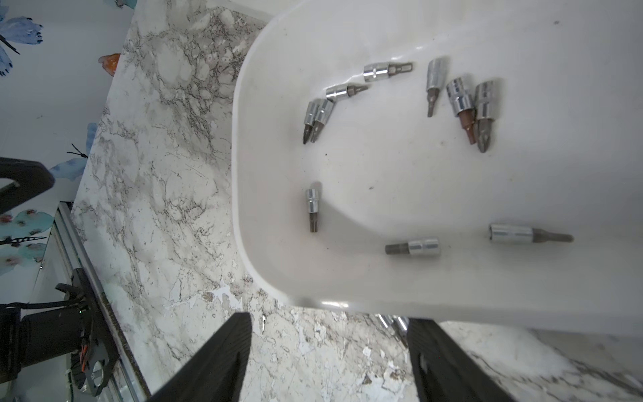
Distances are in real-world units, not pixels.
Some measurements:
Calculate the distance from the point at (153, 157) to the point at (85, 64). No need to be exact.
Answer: Around 33 centimeters.
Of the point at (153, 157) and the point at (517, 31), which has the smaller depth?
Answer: The point at (517, 31).
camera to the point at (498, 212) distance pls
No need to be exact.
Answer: Around 13 centimeters.
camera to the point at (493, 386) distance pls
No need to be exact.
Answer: Around 6 centimeters.
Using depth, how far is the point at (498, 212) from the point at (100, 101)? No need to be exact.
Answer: Around 70 centimeters.
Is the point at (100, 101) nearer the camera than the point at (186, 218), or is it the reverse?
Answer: The point at (186, 218).
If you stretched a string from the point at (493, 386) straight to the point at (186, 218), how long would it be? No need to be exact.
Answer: Around 31 centimeters.
